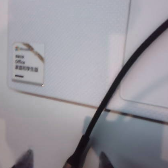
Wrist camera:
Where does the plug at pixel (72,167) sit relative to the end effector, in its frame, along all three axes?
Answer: right: 0.00 m; down: 0.04 m; forward: 0.02 m
